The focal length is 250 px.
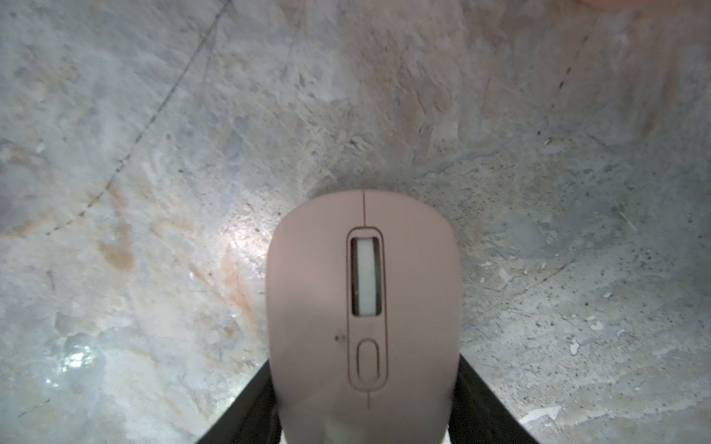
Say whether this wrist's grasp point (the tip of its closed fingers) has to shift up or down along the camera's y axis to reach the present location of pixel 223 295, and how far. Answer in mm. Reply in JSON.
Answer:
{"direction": "up", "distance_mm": 24}

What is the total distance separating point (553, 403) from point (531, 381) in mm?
18

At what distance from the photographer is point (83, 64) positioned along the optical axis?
0.077 metres

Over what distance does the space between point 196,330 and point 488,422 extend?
104mm

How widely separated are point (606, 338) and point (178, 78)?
0.192 m

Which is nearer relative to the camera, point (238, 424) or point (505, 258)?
point (238, 424)

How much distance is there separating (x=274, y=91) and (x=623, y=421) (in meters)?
0.207

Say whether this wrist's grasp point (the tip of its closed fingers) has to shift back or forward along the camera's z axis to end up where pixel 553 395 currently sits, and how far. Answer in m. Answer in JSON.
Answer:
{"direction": "forward", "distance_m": 0.020}

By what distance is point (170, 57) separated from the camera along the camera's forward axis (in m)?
0.078

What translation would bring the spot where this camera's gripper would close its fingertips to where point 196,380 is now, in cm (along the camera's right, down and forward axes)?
(-6.8, 1.1, 0.8)

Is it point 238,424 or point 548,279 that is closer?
point 238,424

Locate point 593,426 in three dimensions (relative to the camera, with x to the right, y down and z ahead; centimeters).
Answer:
(11.3, 9.3, 12.1)

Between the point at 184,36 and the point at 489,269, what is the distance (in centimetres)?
12.9

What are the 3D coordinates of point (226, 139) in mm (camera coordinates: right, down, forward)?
(-44, -25, 84)

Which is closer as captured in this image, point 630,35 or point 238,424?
point 238,424

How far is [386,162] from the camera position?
0.088 m

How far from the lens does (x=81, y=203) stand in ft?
0.282

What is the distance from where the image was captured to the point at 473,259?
3.86 inches

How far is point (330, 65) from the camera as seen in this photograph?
0.263 ft

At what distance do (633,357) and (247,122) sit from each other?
0.186 metres

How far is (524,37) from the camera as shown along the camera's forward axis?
81mm

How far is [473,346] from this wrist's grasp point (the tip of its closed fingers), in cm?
5.0

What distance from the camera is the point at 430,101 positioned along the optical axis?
0.276ft

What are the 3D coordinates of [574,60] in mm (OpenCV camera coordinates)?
(72, -50, 84)

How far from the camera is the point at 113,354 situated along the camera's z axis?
99 millimetres
